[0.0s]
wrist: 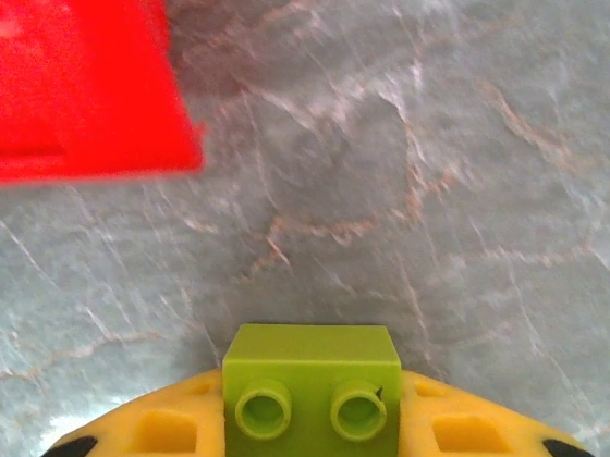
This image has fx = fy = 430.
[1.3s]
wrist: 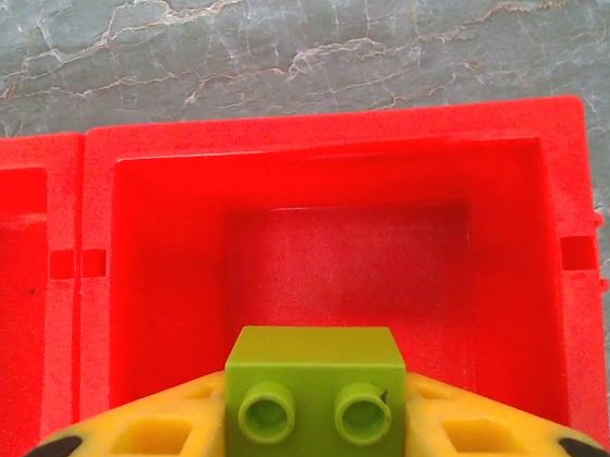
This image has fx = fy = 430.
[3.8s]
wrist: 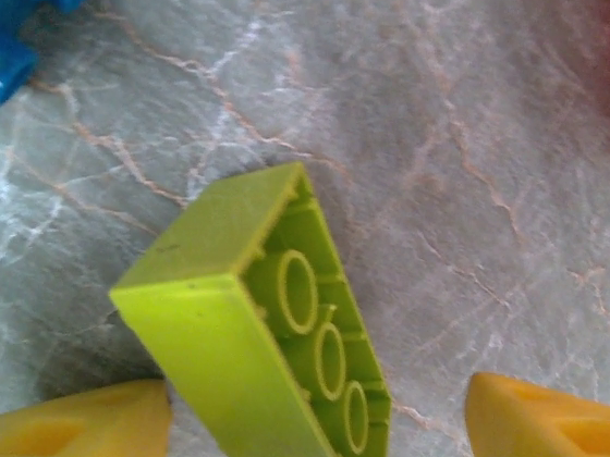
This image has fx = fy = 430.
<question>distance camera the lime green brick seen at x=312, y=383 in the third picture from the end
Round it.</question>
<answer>Maybe 0.07 m.</answer>
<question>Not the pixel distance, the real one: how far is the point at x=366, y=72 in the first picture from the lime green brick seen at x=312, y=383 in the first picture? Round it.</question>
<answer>About 0.06 m, straight-line.</answer>
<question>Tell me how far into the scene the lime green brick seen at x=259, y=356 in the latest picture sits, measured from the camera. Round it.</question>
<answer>Maybe 0.05 m.</answer>
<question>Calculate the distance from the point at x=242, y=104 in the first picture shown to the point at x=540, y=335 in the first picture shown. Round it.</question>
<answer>Roughly 0.08 m in a straight line.</answer>
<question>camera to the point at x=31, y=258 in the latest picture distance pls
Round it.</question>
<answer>About 0.07 m.</answer>
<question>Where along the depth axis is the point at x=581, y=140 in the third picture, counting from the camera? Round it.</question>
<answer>It's about 0.11 m away.</answer>
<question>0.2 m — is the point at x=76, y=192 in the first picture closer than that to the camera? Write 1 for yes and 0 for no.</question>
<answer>1</answer>
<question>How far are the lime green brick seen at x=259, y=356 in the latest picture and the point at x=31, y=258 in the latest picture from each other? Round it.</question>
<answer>Close to 0.05 m.</answer>
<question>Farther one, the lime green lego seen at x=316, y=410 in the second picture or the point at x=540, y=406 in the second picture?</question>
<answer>The point at x=540, y=406 in the second picture, I'd say.</answer>
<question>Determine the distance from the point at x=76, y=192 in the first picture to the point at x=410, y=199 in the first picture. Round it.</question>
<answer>~0.07 m</answer>
